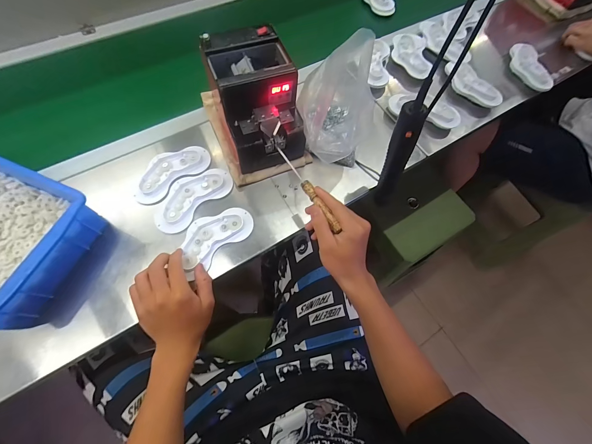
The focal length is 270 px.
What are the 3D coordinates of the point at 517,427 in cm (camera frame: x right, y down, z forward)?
(99.5, 92.3, 120.7)

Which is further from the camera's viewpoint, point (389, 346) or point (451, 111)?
point (451, 111)

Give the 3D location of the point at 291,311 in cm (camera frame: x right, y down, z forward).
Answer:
(-0.8, 17.7, 52.9)

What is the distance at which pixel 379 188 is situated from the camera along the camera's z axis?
502 mm

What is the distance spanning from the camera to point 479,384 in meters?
1.182

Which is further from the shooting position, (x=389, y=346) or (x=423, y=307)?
(x=423, y=307)

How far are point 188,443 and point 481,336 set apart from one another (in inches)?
43.99

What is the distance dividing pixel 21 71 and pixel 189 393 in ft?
2.342

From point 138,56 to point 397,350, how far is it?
2.609 feet

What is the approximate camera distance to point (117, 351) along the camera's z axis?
0.467m

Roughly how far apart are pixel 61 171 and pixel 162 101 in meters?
0.300

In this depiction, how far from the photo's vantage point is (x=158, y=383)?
36.2cm

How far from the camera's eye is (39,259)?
34.7 centimetres

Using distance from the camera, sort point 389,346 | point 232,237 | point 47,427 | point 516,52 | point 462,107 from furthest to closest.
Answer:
point 47,427 > point 516,52 > point 462,107 > point 232,237 > point 389,346

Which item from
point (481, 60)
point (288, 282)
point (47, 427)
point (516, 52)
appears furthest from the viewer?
point (481, 60)

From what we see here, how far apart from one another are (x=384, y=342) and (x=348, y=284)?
0.305 ft

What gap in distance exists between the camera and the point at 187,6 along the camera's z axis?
677 millimetres

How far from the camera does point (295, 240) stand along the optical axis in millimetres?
535

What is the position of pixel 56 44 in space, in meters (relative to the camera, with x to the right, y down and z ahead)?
(-0.550, -0.409, 0.617)

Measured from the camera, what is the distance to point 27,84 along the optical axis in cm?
55.6

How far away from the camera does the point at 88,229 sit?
1.359 ft

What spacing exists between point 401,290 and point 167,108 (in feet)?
3.952
